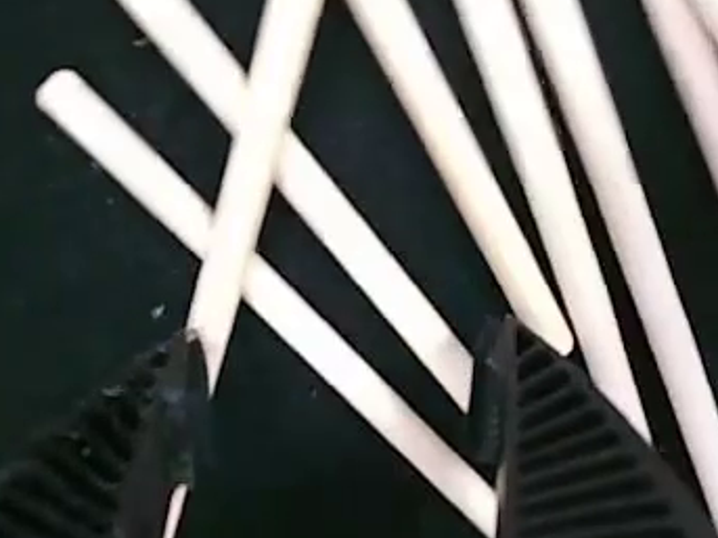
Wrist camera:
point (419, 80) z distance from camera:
12 centimetres
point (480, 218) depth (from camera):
13 centimetres
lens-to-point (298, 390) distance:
14 centimetres
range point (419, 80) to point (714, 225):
5 centimetres
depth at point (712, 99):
13 centimetres
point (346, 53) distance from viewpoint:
12 centimetres
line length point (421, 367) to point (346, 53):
5 centimetres
